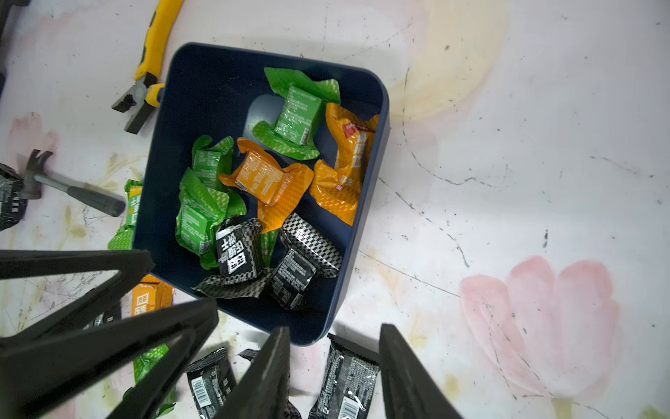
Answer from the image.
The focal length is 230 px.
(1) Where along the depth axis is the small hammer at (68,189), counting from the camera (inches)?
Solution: It's 11.4 in away.
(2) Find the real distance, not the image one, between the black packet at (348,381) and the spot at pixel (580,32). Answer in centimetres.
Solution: I'd say 31.5 cm.
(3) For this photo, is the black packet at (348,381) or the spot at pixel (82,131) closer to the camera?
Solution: It's the black packet at (348,381).
